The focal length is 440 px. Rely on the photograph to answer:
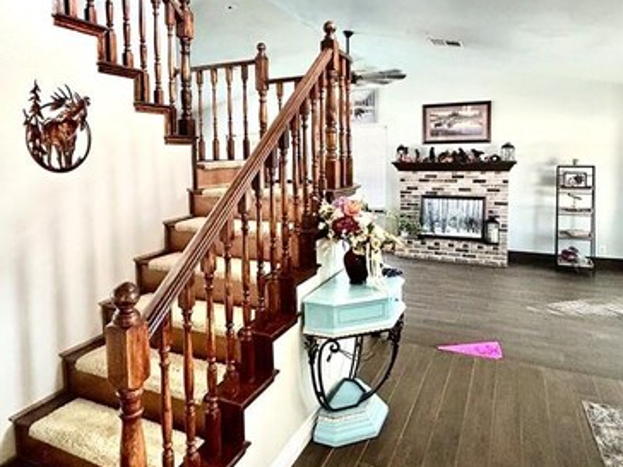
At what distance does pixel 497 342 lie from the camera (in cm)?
409

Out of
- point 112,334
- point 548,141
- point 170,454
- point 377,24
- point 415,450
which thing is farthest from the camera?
point 548,141

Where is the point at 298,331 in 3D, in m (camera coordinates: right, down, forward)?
(-0.07, 0.50, 2.42)

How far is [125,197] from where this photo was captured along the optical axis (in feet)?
8.68

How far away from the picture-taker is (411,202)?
753cm

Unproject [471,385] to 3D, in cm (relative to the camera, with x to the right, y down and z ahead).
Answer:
(112, 105, 332)

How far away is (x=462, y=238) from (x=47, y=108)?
6402mm

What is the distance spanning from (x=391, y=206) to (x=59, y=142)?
6.33 meters

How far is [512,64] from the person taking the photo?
18.4 feet

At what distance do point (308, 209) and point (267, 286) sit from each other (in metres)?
0.52

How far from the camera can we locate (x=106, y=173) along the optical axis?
2494 mm

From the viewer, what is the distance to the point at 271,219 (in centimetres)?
227

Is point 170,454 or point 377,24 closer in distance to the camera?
point 170,454

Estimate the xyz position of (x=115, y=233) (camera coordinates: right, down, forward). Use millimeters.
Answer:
(-1154, -16, 2593)

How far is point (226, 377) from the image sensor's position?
79.6 inches

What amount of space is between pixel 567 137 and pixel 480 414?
5.30 meters

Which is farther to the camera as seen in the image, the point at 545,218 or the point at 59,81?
the point at 545,218

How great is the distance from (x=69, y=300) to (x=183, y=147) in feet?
4.13

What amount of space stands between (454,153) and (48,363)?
6.37 meters

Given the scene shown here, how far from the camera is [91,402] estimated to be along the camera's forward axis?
2.28 meters

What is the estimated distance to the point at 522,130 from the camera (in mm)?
6879

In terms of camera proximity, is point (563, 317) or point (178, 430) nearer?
point (178, 430)

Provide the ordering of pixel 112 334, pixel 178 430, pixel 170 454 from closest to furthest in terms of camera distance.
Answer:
pixel 112 334
pixel 170 454
pixel 178 430
